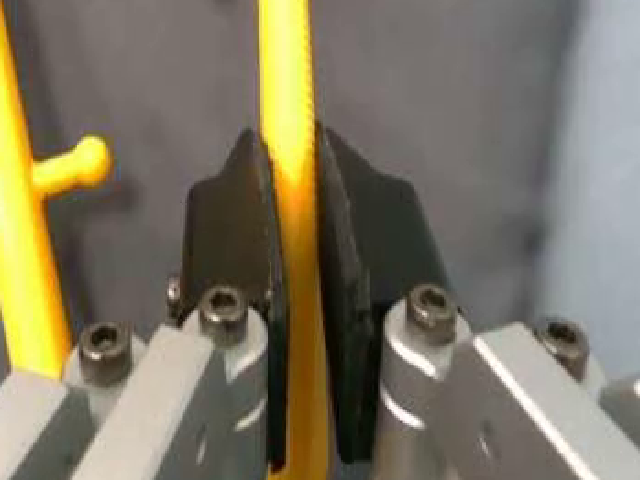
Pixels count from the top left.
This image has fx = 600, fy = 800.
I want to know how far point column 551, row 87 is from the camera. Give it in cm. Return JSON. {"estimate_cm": 19.8}
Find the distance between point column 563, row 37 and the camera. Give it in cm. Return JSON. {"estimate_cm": 19.9}
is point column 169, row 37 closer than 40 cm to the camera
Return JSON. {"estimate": true}
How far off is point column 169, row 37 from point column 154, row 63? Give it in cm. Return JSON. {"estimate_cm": 0.7}
